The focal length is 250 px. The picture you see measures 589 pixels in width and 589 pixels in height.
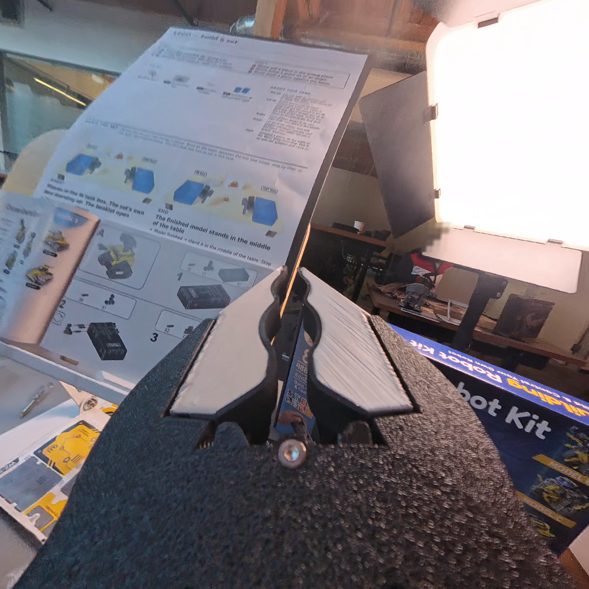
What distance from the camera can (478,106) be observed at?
0.840 feet

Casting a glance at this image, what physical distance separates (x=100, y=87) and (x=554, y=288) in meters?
6.167

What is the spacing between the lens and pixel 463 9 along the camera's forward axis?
19.8 centimetres

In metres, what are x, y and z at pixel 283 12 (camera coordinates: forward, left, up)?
(2.123, 0.091, 2.424)

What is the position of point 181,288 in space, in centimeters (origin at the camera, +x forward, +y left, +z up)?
(21.8, 10.0, 0.6)

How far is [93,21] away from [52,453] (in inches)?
226.37

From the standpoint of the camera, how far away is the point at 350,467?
0.049m

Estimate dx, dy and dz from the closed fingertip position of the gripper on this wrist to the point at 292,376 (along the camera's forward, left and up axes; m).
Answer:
(0.208, 0.002, -0.135)

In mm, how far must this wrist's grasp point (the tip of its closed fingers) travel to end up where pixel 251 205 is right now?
112

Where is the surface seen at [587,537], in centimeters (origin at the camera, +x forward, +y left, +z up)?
(27.7, -32.9, -27.3)

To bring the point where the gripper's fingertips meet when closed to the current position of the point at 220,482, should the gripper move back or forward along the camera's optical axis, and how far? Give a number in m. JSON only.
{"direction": "back", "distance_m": 0.105}

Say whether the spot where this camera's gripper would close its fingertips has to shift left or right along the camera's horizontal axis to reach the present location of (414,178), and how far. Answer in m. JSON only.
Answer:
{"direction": "right", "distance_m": 0.170}

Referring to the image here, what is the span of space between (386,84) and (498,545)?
4103 mm

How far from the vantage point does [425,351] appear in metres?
0.273

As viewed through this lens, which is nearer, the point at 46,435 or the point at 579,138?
the point at 579,138

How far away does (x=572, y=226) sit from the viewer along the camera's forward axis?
29.9cm

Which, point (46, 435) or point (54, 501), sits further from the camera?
point (46, 435)

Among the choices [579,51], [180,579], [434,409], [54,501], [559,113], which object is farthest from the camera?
[54,501]

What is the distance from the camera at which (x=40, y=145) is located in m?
0.276

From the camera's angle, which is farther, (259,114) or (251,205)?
(259,114)

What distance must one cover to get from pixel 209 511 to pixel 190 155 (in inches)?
11.41

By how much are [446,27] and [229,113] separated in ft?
0.719

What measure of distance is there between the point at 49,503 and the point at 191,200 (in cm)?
33.4

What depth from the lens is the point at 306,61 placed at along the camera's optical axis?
306 mm

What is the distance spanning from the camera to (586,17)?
17.6 centimetres

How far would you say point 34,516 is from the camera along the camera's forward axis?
0.236 metres

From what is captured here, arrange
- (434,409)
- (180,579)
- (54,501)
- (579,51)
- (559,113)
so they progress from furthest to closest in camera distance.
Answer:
(54,501), (559,113), (579,51), (434,409), (180,579)
